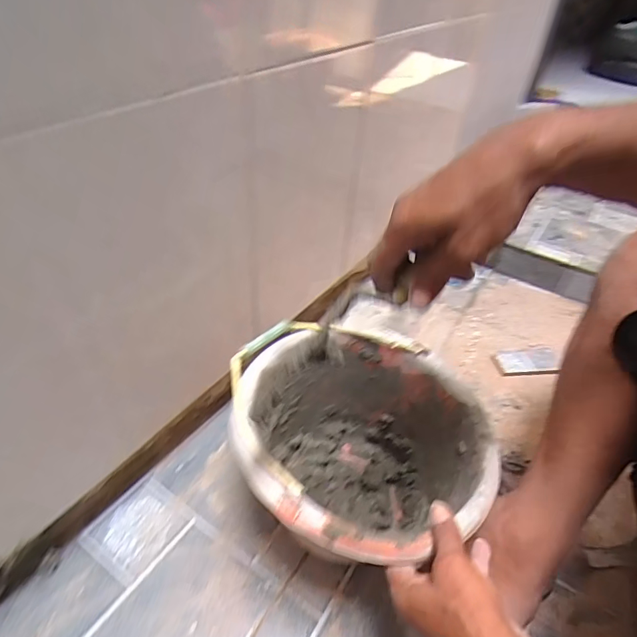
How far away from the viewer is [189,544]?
56.3 cm

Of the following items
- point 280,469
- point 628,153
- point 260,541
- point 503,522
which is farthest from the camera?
point 260,541

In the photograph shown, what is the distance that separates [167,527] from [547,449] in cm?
47.6

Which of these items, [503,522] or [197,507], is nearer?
[503,522]

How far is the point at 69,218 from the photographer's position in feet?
1.300

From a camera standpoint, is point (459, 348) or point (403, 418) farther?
point (459, 348)

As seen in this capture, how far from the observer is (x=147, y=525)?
57.9cm

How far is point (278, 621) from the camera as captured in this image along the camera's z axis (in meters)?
0.511

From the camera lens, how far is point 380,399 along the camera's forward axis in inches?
25.31

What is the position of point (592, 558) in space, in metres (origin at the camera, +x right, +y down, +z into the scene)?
(0.362, 0.317, 0.588)

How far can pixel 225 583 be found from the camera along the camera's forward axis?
532 millimetres

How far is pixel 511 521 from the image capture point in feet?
1.581

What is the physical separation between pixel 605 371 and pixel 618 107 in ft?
1.009

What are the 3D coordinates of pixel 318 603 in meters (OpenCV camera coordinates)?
(0.000, 0.337, 0.526)

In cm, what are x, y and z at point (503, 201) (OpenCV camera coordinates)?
(11.9, -7.5, 28.7)

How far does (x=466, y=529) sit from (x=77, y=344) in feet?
1.373

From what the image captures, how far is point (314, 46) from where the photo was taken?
1.516 m

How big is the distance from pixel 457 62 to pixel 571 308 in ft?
6.613

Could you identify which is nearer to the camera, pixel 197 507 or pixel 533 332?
pixel 197 507

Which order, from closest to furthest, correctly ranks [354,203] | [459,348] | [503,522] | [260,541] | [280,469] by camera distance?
[280,469]
[503,522]
[260,541]
[459,348]
[354,203]

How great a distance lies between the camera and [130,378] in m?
0.503

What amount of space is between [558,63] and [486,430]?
249.1 centimetres

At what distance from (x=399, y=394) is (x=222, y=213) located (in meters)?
0.340
